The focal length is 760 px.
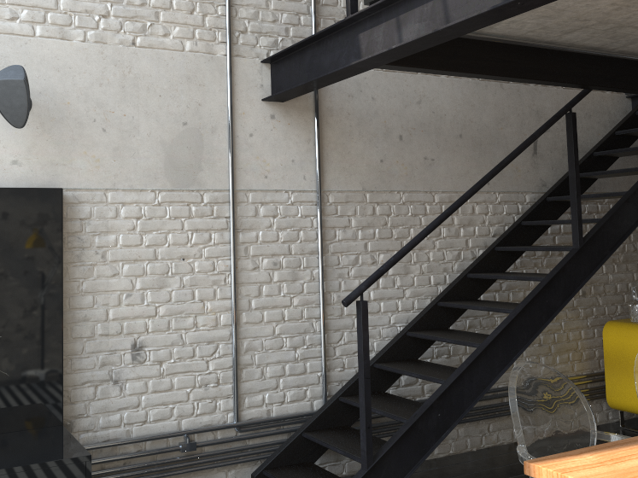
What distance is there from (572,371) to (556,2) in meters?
3.13

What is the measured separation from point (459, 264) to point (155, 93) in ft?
7.64

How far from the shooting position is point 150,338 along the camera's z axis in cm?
409

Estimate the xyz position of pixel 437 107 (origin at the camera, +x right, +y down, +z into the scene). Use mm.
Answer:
(802, -892, 5075)

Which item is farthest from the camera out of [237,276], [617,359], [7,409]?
[617,359]

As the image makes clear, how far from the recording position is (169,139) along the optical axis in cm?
414

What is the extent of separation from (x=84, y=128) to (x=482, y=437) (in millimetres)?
3275

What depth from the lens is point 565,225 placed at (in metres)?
5.65

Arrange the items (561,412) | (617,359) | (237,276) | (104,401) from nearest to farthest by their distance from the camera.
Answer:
(561,412), (104,401), (237,276), (617,359)

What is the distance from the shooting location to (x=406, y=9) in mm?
3273

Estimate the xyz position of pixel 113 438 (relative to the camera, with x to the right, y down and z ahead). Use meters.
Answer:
(-1.07, 1.03, 3.99)

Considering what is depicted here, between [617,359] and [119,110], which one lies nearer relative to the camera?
[119,110]

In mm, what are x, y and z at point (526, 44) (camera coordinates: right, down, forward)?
(1107, -1036, 3992)

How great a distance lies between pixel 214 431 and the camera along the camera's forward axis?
4273mm

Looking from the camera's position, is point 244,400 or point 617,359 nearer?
point 244,400

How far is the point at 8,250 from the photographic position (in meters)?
3.64

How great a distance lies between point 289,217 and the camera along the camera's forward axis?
4.51 meters

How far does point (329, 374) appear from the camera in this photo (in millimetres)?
4636

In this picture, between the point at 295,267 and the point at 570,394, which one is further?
the point at 295,267

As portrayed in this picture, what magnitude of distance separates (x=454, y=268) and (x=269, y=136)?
1.60 metres

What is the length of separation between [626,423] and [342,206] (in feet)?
9.41

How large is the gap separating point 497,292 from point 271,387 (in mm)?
1815

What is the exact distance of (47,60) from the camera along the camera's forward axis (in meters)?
3.82
